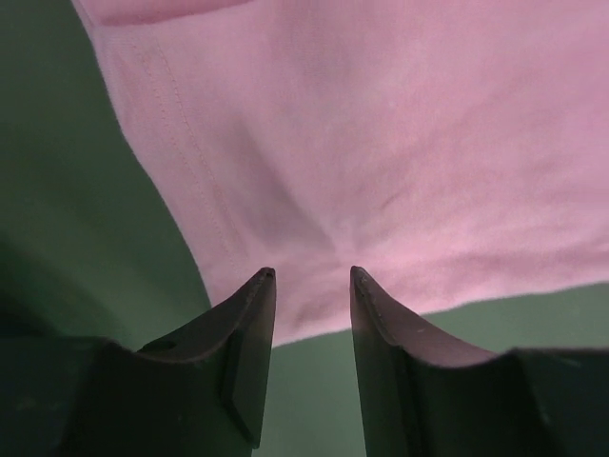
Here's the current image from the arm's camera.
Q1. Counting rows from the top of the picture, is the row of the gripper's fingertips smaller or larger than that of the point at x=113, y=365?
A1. smaller

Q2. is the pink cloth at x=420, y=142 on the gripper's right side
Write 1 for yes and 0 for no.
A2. 1

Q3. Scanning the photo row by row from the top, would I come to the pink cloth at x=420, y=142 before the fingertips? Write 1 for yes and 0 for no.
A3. 1

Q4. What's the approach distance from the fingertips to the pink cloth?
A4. 31 mm

